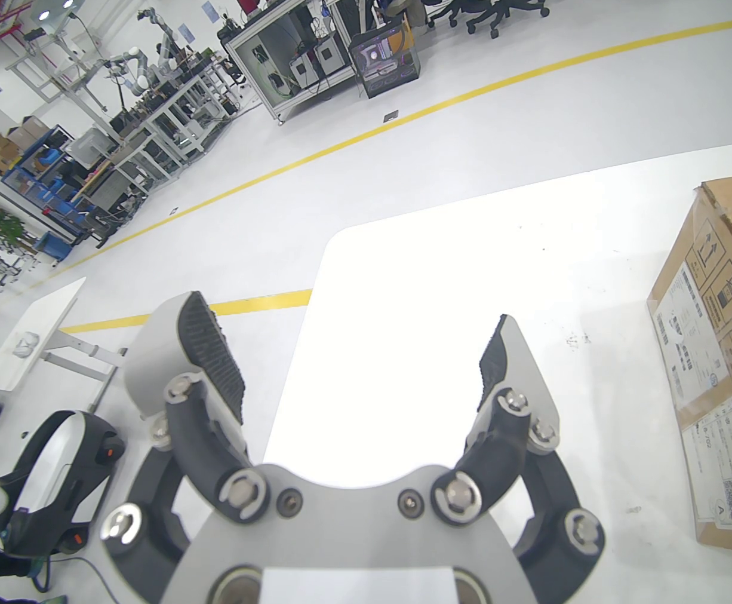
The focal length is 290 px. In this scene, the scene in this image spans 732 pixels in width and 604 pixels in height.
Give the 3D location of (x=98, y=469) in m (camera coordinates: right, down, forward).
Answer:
(-1.336, 0.842, 1.269)

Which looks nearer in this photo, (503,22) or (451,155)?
(451,155)

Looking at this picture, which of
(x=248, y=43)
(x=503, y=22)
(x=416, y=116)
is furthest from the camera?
(x=248, y=43)

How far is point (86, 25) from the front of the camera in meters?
3.86

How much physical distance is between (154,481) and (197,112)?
17.897 ft

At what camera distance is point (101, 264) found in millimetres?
3412

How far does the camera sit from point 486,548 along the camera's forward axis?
53 millimetres

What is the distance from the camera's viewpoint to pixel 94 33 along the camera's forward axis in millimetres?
3933

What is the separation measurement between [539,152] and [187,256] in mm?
2528

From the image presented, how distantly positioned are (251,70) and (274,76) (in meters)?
0.24

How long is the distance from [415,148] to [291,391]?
1.73 meters

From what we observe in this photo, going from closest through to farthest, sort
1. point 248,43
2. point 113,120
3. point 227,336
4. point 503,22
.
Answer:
point 227,336 → point 503,22 → point 248,43 → point 113,120

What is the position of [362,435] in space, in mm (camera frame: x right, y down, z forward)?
(-5, 174, 368)

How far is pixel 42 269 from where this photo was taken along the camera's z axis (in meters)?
4.66

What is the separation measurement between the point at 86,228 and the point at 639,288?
6102 millimetres

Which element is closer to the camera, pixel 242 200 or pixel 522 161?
pixel 522 161

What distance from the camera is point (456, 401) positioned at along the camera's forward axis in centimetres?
34.5

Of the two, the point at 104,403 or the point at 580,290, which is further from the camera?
the point at 104,403

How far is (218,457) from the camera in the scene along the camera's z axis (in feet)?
0.21

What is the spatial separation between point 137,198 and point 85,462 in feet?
14.30

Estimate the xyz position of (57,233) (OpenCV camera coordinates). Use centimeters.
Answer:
(-536.5, -118.4, 437.4)

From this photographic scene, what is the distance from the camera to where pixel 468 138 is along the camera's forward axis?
1.58 m

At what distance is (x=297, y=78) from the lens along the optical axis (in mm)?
2737
